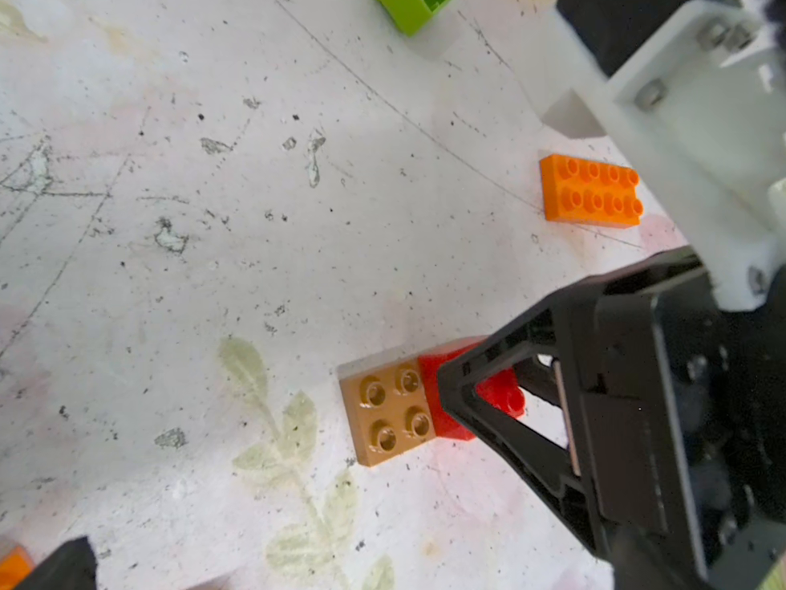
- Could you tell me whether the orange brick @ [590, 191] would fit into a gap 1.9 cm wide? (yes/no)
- No
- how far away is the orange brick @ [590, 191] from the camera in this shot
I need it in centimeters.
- Approx. 28.7 cm
